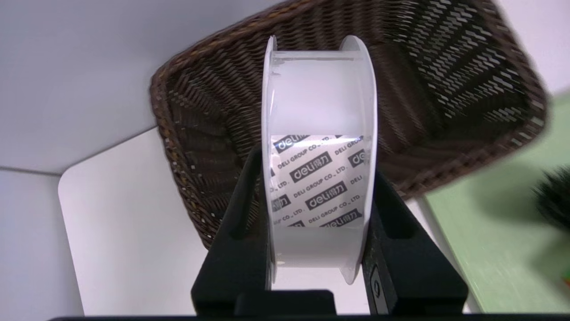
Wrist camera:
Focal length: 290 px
Query: How far away does the point at column 386, row 36 sit from the point where this was shot? In centimetres, please. A rough figure will do. Just the number.
Result: 33
Query: Say the depth of the spool at column 319, row 152. In centimetres, please. A rough figure will do. Just the number.
Result: 13
Query: How far away from the viewer does the point at column 71, row 223 sit? In centimetres, please. A rough figure will do. Just the number.
Result: 38
Query: I'd like to know which is nearer the camera: the point at column 195, row 192 or the point at column 107, row 111.
Result: point at column 195, row 192
